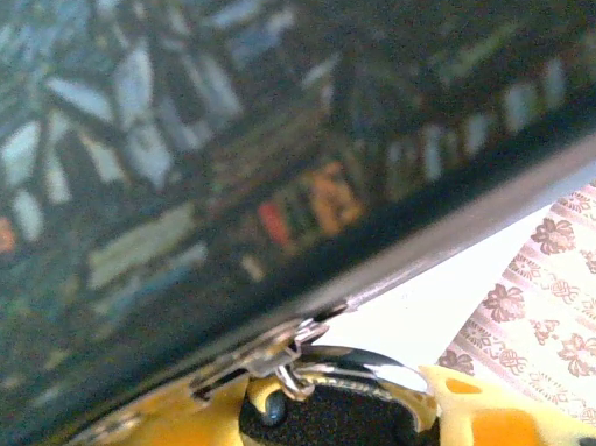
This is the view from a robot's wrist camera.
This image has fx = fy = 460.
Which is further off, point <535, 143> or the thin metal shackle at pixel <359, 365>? The thin metal shackle at pixel <359, 365>
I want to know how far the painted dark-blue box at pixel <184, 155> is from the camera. 48 millimetres
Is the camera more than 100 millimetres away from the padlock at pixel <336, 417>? No
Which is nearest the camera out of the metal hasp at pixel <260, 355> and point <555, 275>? The metal hasp at pixel <260, 355>
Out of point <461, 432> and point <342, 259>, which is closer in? Point <342, 259>
